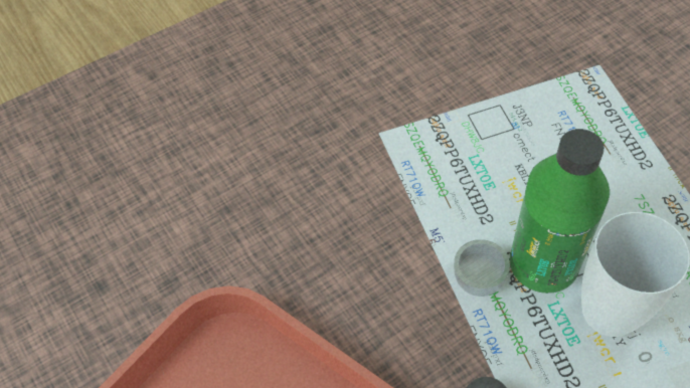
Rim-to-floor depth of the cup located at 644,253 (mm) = 96 mm
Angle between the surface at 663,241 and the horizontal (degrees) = 89 deg
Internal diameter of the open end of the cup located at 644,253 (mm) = 65 mm
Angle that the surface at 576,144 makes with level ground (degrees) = 0 deg
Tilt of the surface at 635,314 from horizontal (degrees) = 87 deg
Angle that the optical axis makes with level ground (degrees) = 56 deg
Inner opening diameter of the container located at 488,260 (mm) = 38 mm
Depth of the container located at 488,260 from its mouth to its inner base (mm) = 14 mm
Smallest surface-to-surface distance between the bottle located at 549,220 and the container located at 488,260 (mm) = 4 mm
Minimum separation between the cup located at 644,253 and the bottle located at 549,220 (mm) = 5 mm
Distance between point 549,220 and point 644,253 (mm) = 101 mm
